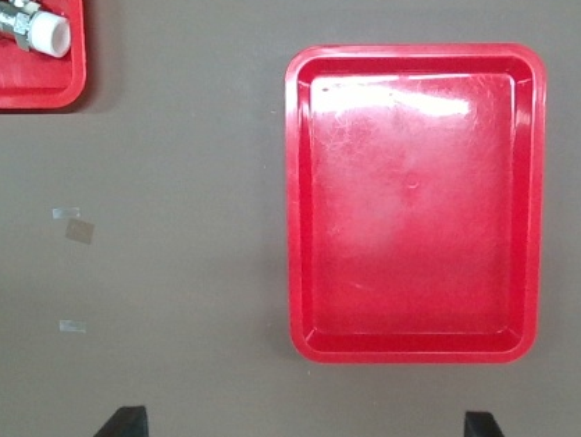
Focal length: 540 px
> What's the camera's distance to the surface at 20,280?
approx. 0.649 m
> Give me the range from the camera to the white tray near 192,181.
not visible
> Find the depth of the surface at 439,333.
approx. 0.588 m
